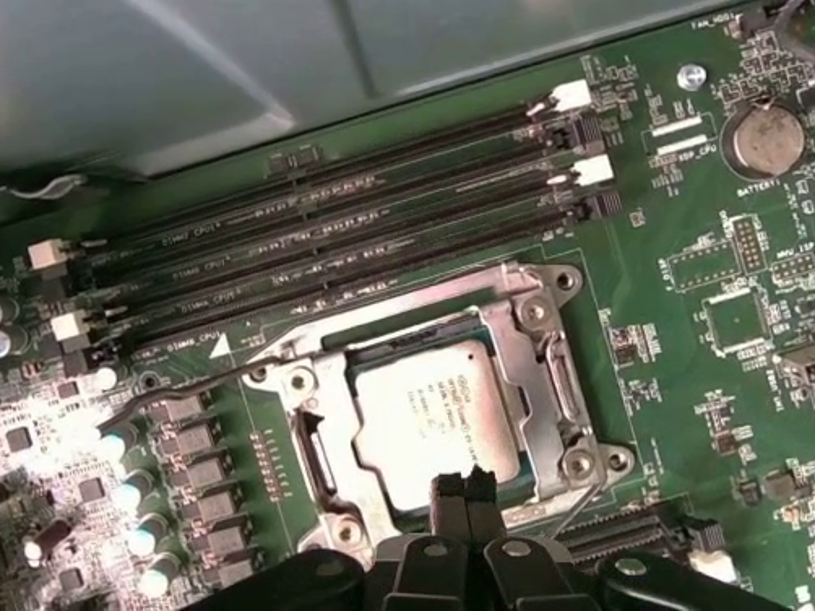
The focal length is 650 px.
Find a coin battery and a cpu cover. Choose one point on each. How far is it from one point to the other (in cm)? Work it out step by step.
Coin battery: pixel (757, 134), depth: about 18.1 cm
Cpu cover: pixel (544, 376), depth: about 18.2 cm
Offset in the image plane: about 9.1 cm
Depth offset = 18.2 - 18.1 = 0.1 cm
Total distance = sqrt(offset in the image plane^2 + depth offset^2) = sqrt(9.1^2 + 0.1^2) = 9.1 cm
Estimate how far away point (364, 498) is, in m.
0.18
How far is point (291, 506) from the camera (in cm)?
19.0
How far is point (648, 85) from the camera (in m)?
0.19
